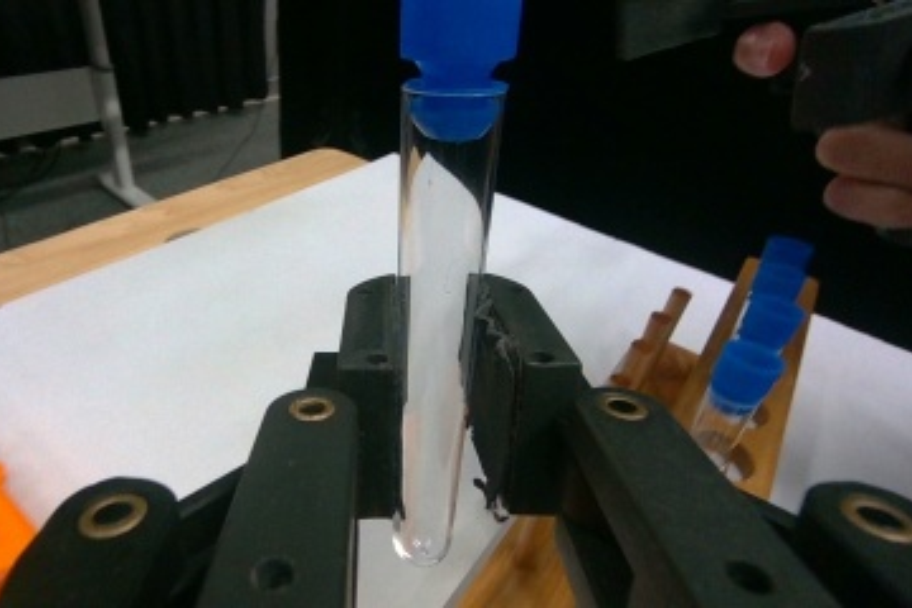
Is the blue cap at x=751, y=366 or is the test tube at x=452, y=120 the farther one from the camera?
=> The blue cap.
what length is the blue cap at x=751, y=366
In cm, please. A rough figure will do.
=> ~2 cm.
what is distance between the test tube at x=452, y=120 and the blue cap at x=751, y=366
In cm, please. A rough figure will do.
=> ~15 cm.
